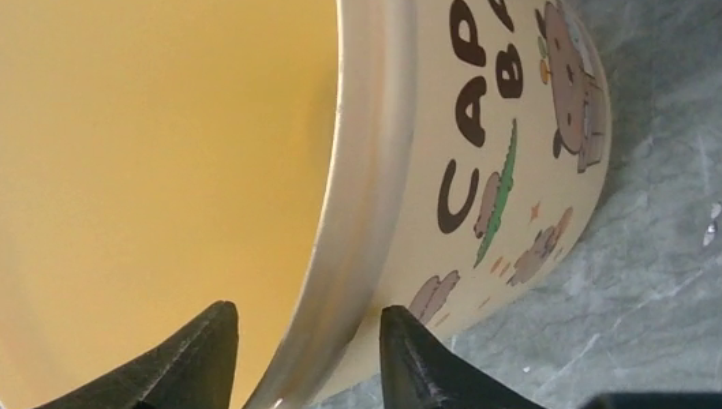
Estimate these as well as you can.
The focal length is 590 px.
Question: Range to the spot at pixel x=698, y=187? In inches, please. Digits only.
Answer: 11.6

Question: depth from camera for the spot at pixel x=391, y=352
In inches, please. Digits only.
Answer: 4.6

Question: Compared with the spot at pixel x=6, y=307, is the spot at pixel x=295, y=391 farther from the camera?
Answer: No

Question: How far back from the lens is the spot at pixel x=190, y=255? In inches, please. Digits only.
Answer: 10.4

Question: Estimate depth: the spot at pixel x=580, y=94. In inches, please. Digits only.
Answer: 9.3

